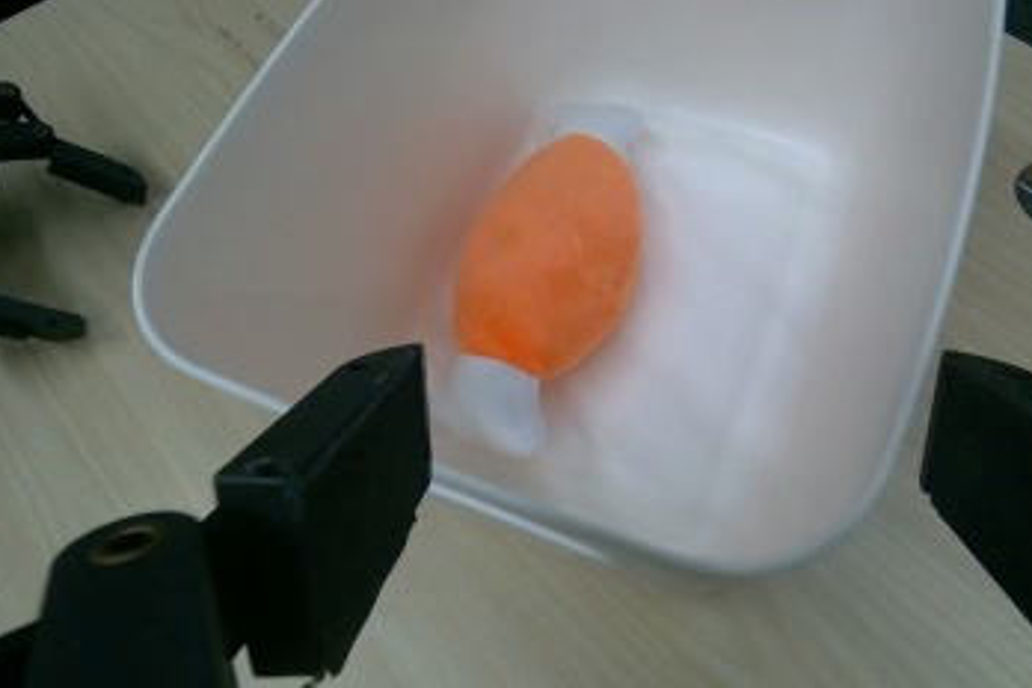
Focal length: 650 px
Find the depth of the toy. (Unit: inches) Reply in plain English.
I'd say 10.3 inches.
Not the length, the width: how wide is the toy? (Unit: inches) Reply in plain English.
2.9 inches wide.
